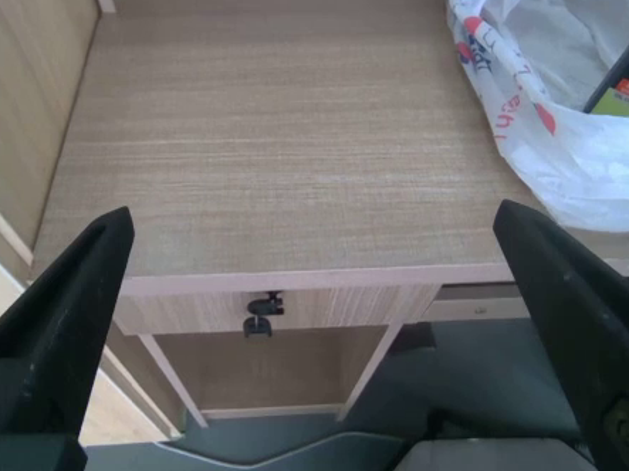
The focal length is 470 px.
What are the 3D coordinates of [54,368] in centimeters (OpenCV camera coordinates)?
(-4.7, 2.4, 8.0)

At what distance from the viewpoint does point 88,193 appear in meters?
0.348

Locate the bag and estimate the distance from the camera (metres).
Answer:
(582, 132), 0.316 metres

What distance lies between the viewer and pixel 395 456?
3.012ft

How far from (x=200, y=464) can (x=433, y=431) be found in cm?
46.2

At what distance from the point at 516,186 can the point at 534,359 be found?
0.794m

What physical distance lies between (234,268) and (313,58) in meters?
0.247

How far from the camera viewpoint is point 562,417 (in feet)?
3.257

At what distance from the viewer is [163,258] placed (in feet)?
1.059

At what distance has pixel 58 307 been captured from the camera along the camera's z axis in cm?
9.1

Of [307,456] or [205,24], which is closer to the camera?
[205,24]

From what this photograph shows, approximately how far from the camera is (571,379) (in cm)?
10.2

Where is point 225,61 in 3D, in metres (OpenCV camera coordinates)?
(-0.086, -0.168, 0.448)

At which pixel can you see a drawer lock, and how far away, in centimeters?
(261, 314), 36.8 centimeters

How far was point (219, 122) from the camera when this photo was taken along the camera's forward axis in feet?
1.317

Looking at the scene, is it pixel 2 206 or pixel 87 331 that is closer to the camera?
pixel 87 331

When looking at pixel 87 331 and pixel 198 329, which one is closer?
pixel 87 331

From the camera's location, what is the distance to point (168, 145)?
38.1 cm

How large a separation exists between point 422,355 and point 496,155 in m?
0.709
